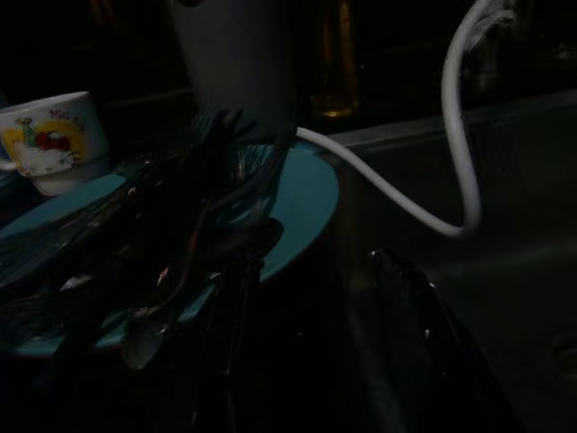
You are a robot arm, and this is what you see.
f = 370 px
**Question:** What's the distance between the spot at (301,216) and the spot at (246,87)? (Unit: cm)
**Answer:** 21.8 cm

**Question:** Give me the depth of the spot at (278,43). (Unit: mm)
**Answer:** 360 mm

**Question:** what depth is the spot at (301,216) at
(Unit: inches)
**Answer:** 7.5 in

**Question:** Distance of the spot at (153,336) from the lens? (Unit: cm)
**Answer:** 12.6 cm

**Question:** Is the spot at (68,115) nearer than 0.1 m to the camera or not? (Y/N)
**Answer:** N

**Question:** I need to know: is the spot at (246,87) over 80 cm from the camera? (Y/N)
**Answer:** N

